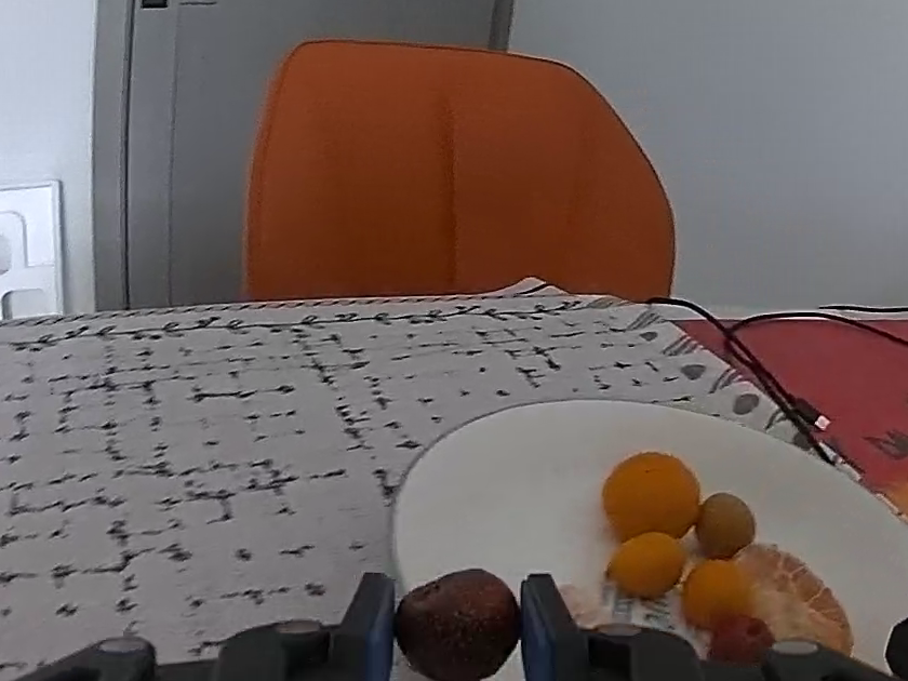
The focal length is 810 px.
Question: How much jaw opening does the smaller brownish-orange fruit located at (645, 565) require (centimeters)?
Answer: 2.7

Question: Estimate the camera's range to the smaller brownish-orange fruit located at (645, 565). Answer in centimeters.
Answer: 27.9

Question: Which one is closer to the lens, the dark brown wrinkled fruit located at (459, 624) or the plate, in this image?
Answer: dark brown wrinkled fruit

